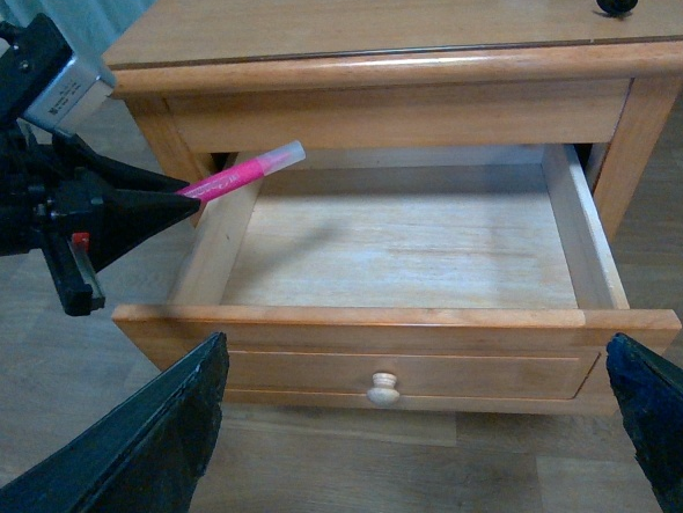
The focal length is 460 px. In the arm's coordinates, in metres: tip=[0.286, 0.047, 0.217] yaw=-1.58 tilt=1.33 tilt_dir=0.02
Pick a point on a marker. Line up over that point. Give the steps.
Marker: pixel (245, 173)
Spot straight below the gripper: below the image
Offset right in the image ~ -0.108 m
Offset up in the image ~ 0.208 m
Image right, in the arm's axes = (cos(yaw), sin(yaw)) = (cos(-1.58), sin(-1.58)) = (-0.009, -1.000)
Image up, in the arm's axes = (-sin(yaw), cos(yaw)) = (1.000, -0.009)
Move = offset right * image right + offset up * image up = -0.108 * (-0.009, -1.000) + 0.208 * (1.000, -0.009) = (0.209, 0.106) m
New position = tip + move = (0.286, 0.047) + (0.209, 0.106) = (0.495, 0.153) m
Length of the move = sqrt(0.209**2 + 0.106**2) = 0.234 m
Lined up already (within 0.02 m)? 0.234 >= 0.02, so no
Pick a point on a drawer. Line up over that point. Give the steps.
Drawer: pixel (394, 319)
Spot straight below the gripper: below the image
Offset right in the image ~ -0.011 m
Offset up in the image ~ 0.116 m
Image right, in the arm's axes = (cos(yaw), sin(yaw)) = (cos(-1.58), sin(-1.58)) = (-0.009, -1.000)
Image up, in the arm's axes = (-sin(yaw), cos(yaw)) = (1.000, -0.009)
Move = offset right * image right + offset up * image up = -0.011 * (-0.009, -1.000) + 0.116 * (1.000, -0.009) = (0.116, 0.010) m
New position = tip + move = (0.286, 0.047) + (0.116, 0.010) = (0.402, 0.057) m
Length of the move = sqrt(0.116**2 + 0.010**2) = 0.116 m
Lined up already (within 0.02 m)? 0.116 >= 0.02, so no
